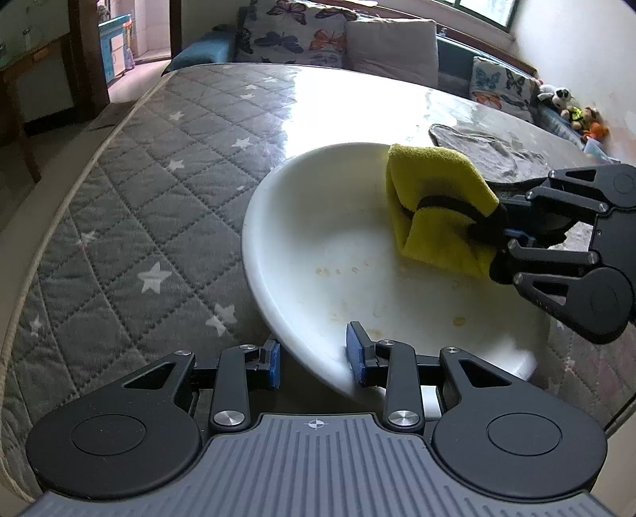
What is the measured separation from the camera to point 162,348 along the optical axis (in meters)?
0.159

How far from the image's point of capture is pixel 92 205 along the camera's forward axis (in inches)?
8.71

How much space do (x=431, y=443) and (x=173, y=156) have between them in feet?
1.051

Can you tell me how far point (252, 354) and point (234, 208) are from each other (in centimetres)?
16.0

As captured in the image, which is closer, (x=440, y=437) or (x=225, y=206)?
(x=440, y=437)

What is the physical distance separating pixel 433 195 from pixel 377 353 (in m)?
0.146

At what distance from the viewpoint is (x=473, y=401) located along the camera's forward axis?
62 millimetres

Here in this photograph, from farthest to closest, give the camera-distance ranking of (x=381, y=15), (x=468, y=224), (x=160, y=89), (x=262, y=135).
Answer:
1. (x=381, y=15)
2. (x=160, y=89)
3. (x=262, y=135)
4. (x=468, y=224)

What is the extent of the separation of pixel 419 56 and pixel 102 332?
1894 millimetres

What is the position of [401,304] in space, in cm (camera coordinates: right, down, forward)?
(5.4, 2.8, 18.5)

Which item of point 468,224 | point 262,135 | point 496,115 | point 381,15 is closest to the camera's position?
point 468,224

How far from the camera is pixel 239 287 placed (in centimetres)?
19.3

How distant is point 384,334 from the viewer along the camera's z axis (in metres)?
0.169

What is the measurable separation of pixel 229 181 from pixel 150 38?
4.002 meters

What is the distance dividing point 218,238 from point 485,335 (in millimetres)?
200

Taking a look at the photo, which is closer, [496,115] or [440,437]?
[440,437]

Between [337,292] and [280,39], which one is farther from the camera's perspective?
[280,39]

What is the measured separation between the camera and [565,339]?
0.645 feet

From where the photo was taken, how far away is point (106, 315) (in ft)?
0.536

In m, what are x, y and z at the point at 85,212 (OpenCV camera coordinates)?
(-0.217, -0.046, 0.215)

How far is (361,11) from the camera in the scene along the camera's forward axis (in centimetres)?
139.8

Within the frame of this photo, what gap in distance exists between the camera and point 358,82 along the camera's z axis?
0.484m

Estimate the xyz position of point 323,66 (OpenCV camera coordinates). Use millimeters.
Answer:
(38, -1081, 1402)
